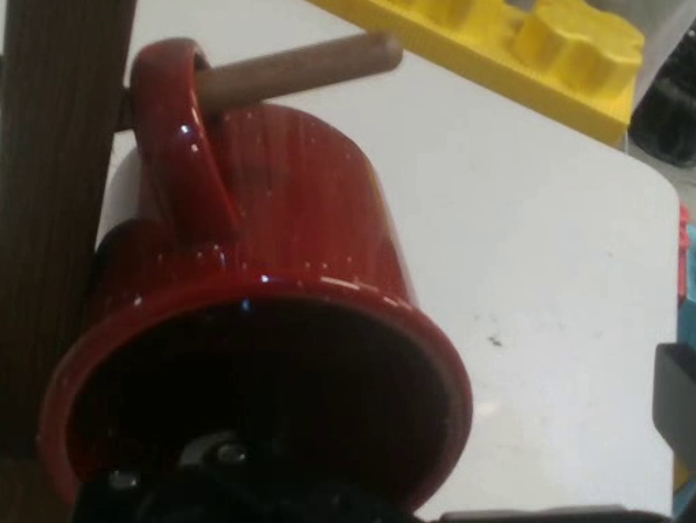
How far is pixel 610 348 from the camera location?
1.322ft

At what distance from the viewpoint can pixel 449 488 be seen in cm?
31.0

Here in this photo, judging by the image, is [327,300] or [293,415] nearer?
[327,300]

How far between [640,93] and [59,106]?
0.984 m

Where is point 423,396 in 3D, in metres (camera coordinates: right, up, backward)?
(0.019, -0.034, -0.209)

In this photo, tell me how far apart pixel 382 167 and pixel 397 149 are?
0.077ft

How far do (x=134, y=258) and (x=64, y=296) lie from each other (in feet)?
0.085

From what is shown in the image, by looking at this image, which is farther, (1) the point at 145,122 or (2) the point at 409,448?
(2) the point at 409,448

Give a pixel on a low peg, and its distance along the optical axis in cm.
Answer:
(301, 59), 17.5 cm

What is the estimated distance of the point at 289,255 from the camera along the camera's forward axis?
0.175m

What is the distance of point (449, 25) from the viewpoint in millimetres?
841

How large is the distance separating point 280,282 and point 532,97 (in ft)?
2.371

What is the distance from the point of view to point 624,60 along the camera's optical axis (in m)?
0.822

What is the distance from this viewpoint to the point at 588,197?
0.501 m

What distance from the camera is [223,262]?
172mm

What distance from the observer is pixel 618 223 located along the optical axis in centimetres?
49.0

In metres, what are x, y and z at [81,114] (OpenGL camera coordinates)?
(-0.054, 0.030, -0.164)

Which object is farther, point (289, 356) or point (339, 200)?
point (289, 356)
